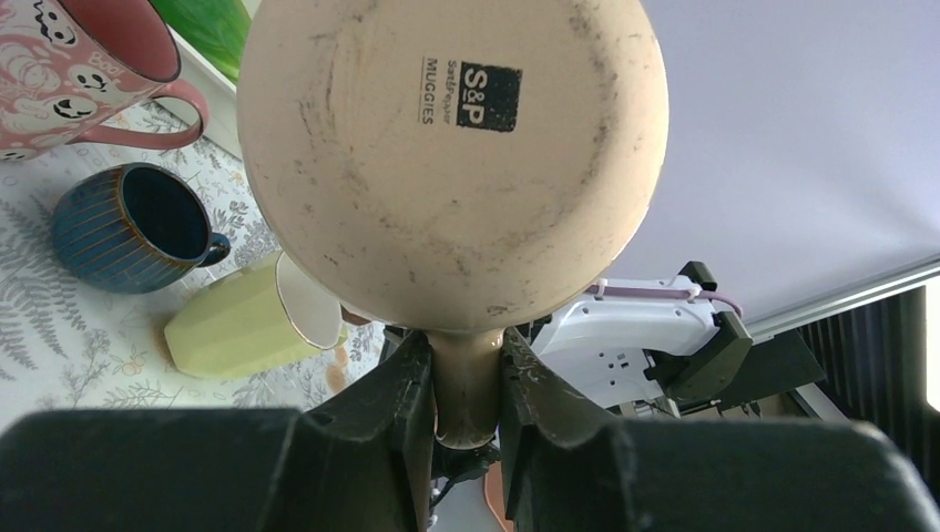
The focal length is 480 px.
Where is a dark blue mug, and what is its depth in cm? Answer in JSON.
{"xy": [135, 237], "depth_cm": 29.2}
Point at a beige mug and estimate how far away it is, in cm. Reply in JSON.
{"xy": [451, 121], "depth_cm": 7.9}
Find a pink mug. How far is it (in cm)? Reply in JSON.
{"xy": [89, 54], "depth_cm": 24.8}
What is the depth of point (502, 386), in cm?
11.4
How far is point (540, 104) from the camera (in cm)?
7.8
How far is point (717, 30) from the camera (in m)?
0.662
